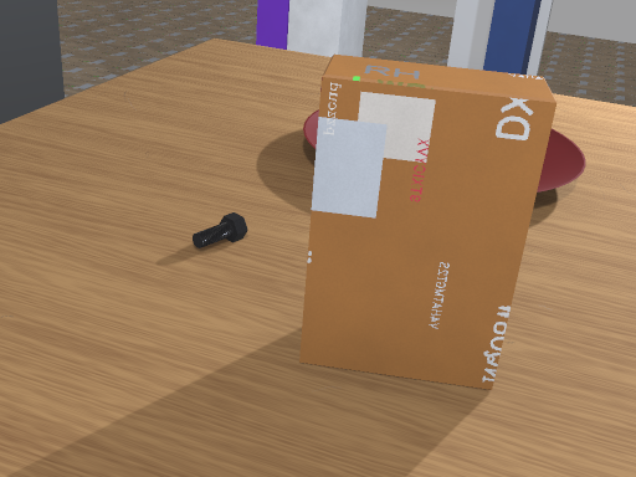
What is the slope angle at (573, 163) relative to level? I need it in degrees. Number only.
29

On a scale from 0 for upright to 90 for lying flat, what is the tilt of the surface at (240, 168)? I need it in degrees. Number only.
90

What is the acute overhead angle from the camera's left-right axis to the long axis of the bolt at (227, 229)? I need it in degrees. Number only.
47

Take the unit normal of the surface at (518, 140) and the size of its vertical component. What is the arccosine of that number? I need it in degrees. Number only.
90

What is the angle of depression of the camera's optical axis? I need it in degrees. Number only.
27

